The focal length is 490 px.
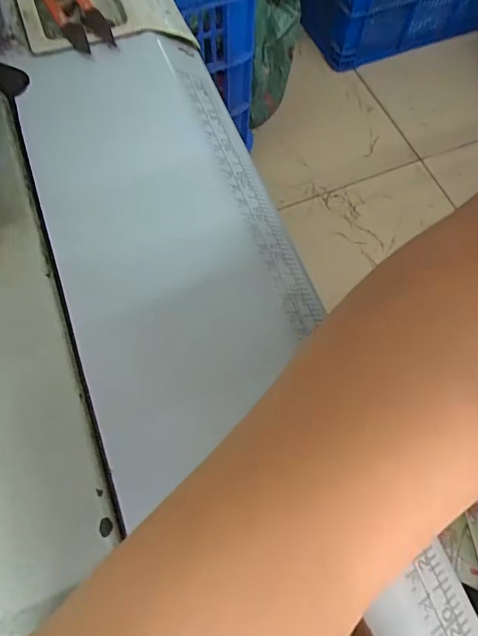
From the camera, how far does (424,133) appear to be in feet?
3.795

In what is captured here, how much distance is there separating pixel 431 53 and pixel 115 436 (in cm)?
137.7

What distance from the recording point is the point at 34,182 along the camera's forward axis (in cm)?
26.0

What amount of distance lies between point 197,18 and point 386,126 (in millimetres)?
693

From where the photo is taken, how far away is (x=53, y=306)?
23.4 centimetres

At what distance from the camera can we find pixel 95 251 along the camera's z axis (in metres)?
0.236

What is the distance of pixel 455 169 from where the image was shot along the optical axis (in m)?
1.115

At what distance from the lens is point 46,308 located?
0.766 ft

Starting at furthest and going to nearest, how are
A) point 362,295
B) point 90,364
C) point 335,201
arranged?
point 335,201, point 90,364, point 362,295

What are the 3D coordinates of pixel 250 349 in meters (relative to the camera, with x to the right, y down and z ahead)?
(0.006, 0.015, 0.229)

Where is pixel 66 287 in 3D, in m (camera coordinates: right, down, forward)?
(-0.082, -0.015, 0.236)

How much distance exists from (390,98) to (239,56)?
649 millimetres

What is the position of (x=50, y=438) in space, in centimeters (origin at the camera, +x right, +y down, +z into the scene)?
(-8.0, 5.1, 21.1)

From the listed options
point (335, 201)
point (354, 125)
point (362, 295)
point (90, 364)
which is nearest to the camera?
point (362, 295)

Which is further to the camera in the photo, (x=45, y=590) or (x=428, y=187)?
(x=428, y=187)

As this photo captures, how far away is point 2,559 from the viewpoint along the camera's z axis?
0.631ft

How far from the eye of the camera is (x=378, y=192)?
1.095 metres

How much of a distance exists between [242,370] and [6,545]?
0.379 feet

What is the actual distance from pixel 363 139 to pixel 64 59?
106.2 cm

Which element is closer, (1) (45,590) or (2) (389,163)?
(1) (45,590)

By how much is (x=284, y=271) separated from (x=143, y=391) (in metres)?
0.096

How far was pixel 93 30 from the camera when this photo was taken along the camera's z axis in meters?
0.300
